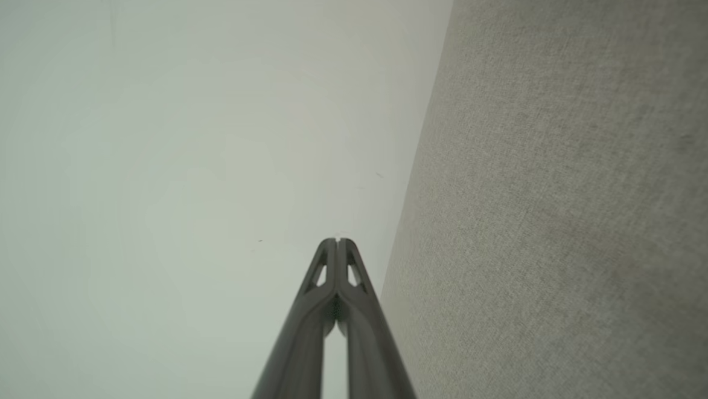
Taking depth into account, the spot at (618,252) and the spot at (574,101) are 3 inches apart.
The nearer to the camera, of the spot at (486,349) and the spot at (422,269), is the spot at (486,349).
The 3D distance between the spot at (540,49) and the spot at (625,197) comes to 4 inches.
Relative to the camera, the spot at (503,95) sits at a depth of 8 inches.
